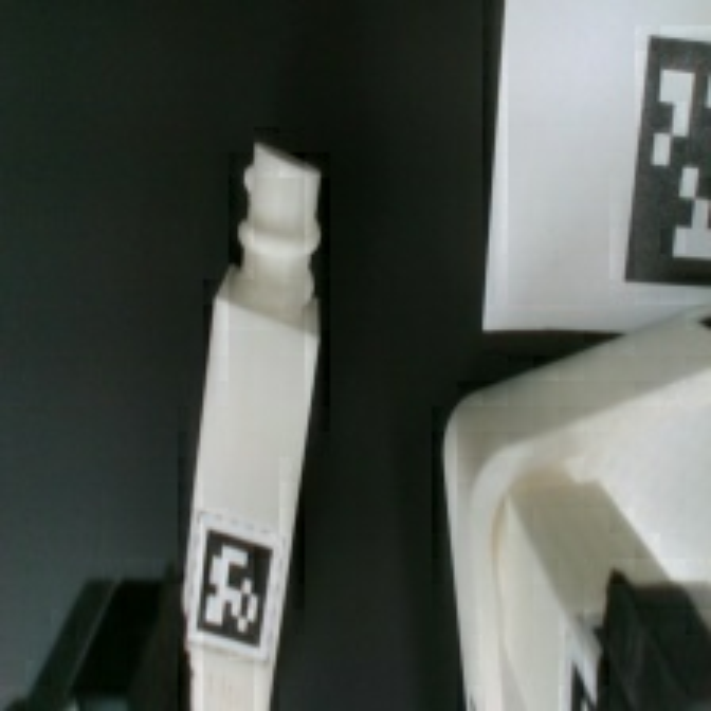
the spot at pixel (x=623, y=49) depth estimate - 6.8in
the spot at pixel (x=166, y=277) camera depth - 6.7in
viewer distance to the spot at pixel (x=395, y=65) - 6.6in
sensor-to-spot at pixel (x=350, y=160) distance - 6.7in
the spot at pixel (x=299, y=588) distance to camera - 7.5in
